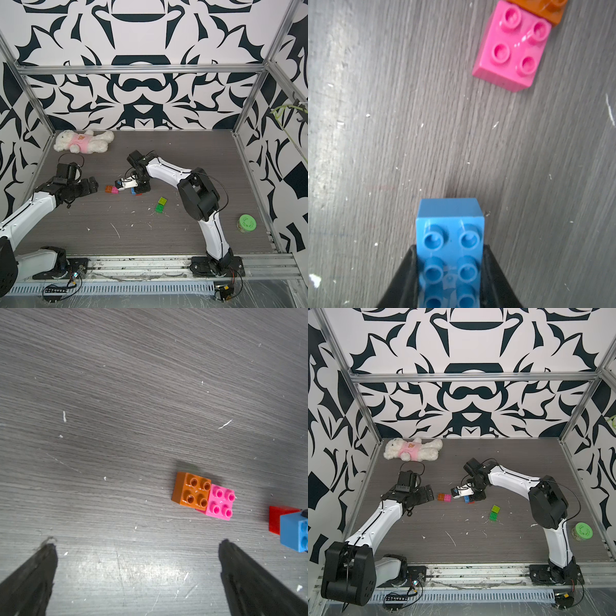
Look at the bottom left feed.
From where the camera is, is the red brick at pixel (274, 518) the more distant one compared to the orange brick at pixel (192, 490)?
A) Yes
B) No
=> A)
Which is nearer in depth, the spot at pixel (198, 599) or the spot at pixel (6, 528)?
A) the spot at pixel (198, 599)
B) the spot at pixel (6, 528)
=> B)
What's the camera depth reading for the spot at pixel (231, 522)?
A) 3 inches
B) 15 inches
C) 9 inches
D) 5 inches
=> C)
Tell which is farther away: the spot at pixel (222, 399) or the spot at pixel (158, 543).
A) the spot at pixel (222, 399)
B) the spot at pixel (158, 543)
=> A)
